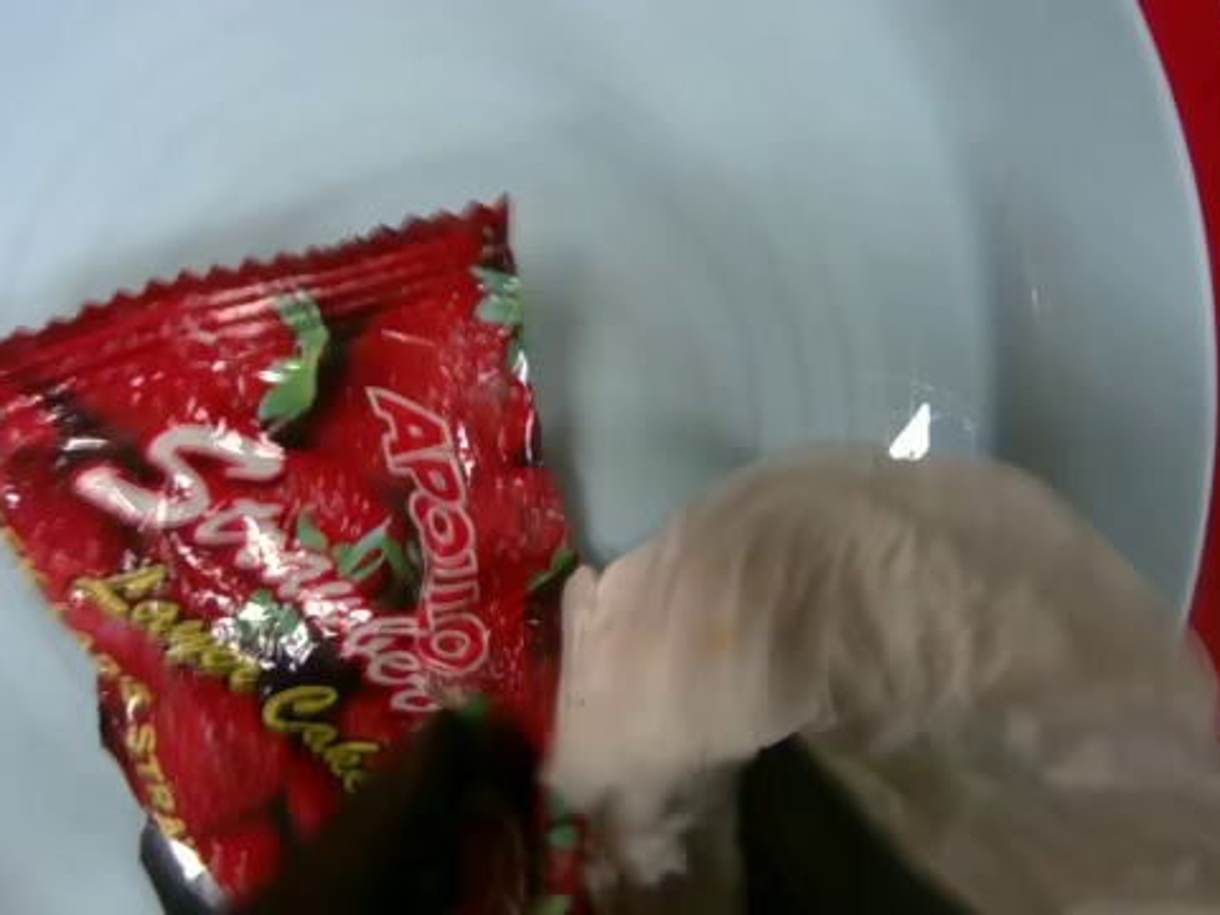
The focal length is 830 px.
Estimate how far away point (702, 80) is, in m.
0.103
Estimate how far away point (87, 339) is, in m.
0.082
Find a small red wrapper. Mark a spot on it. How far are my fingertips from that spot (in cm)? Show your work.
Where the fingertips would meet: pixel (597, 752), depth ≈ 9.5 cm
Small red wrapper: pixel (240, 453), depth ≈ 8.1 cm
Ahead = object depth - fingertip depth = 8.1 - 9.5 = -1.4 cm
Right of the fingertips ≈ -3.5 cm
Down from the fingertips ≈ -3.4 cm
Total distance = sqrt(ahead^2 + right^2 + down^2) = sqrt((-1.4)^2 + (-3.5)^2 + (-3.4)^2) = 5.1 cm
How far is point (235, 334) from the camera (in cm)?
8.2
